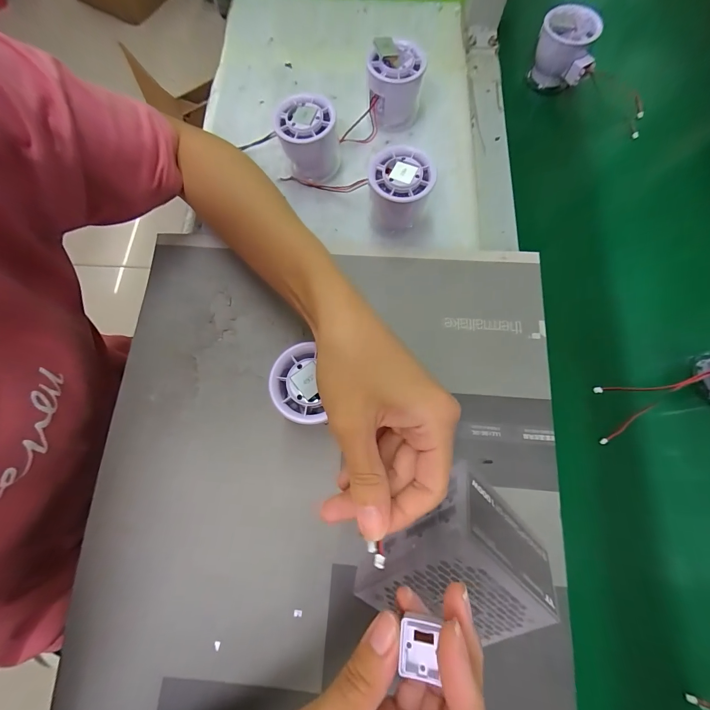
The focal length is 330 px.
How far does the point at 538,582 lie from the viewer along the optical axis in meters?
0.240

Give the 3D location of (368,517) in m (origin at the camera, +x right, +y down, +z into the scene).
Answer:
(0.007, 0.081, 0.167)

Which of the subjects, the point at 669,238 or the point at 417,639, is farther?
the point at 669,238

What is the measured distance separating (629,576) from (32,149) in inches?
21.82

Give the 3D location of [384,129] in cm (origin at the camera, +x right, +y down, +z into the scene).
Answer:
(3.2, -24.8, 36.8)

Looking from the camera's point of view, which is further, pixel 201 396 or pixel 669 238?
pixel 669 238

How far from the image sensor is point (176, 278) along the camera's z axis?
326mm

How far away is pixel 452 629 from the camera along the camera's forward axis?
0.130 meters

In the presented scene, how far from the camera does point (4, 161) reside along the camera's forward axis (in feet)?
0.635

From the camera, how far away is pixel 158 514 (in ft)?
0.847

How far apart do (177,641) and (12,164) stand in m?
0.329

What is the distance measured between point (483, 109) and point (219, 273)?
0.352 meters

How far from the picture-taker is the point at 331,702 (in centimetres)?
13.5

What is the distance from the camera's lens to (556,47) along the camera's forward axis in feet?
1.182

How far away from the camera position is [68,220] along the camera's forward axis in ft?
0.827

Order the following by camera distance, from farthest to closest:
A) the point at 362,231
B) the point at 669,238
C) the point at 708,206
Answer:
1. the point at 669,238
2. the point at 708,206
3. the point at 362,231

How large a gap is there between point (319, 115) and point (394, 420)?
286mm

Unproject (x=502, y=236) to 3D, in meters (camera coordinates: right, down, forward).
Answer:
(0.150, -0.121, 0.340)

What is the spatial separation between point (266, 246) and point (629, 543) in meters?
0.409

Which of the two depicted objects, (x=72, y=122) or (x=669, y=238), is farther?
(x=669, y=238)

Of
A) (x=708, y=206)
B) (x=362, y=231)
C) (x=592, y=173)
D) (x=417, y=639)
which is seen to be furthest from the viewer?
(x=592, y=173)

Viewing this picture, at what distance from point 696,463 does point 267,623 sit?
390 mm

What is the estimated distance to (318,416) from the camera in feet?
0.755
